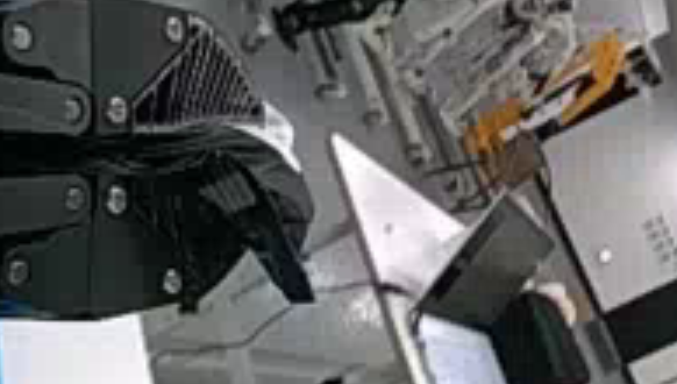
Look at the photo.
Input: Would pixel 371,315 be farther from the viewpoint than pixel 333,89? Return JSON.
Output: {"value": false}
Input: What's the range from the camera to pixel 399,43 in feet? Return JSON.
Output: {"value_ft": 17.5}
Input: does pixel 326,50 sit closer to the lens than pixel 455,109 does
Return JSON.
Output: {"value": true}
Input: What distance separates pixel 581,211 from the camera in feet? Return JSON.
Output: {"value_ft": 25.4}
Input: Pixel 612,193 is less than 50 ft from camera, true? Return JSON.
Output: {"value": true}
